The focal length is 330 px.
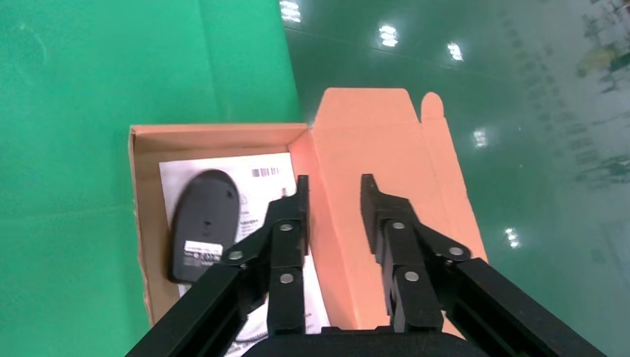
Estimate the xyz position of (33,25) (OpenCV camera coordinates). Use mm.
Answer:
(-262, -145, 297)

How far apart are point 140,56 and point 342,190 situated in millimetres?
259

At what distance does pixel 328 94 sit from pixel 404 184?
14.1 cm

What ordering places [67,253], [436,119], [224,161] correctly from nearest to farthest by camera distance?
[67,253], [224,161], [436,119]

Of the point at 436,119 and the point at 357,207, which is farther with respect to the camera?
the point at 436,119

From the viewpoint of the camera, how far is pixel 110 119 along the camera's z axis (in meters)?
0.310

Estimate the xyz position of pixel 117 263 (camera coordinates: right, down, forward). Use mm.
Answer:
(-174, 71, 280)

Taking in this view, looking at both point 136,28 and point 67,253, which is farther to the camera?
point 136,28

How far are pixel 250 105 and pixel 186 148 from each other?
10.7 cm

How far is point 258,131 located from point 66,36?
20.5 centimetres

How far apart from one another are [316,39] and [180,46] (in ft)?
0.687

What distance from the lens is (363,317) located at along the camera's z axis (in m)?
0.324

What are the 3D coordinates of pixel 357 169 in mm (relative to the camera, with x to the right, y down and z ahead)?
(46, -15, 365)

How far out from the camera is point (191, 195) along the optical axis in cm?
30.4

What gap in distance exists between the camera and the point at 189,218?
0.298 m

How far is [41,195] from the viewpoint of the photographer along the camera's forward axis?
0.266m

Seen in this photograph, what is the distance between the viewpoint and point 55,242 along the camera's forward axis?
262 millimetres

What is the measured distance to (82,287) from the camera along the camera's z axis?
0.263 meters

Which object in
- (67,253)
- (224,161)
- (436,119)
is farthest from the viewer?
(436,119)

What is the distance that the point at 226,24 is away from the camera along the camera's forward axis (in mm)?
411

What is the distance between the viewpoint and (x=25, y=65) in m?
0.285

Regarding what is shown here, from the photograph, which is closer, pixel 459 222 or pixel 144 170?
pixel 144 170

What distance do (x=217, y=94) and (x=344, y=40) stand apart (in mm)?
259
